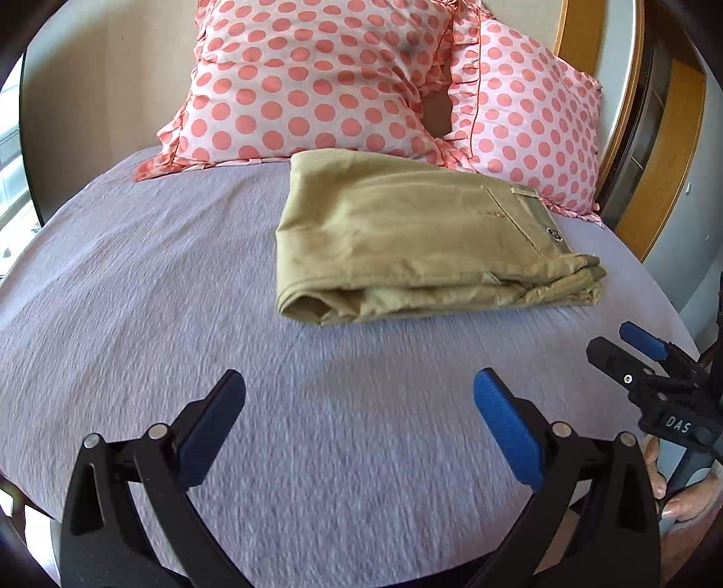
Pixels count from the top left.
Estimate how far from the lens point (252, 399) is. Reply in plain English. -> I'd estimate 4.7 in.
For the log: distance between point (169, 350) and point (331, 60)? Reply in plain English. -> That's roughly 16.6 in.
I'd like the distance from the camera to point (450, 182). Reply in plain English. -> The camera is 11.6 in from point (450, 182).
Which is at a greater distance from the camera, point (498, 332) or point (201, 224)? Reply in plain English. -> The farther one is point (201, 224).
Please report the distance between the lens and point (207, 426). Reply in plain English. -> The camera is 2.8 in from point (207, 426).
distance from camera to point (169, 350)? Reply in plain English. -> Somewhere near 5.0 in.
Depth of point (331, 60) from the viewer? Reply in plain English. -> Point (331, 60) sits about 11.8 in away.
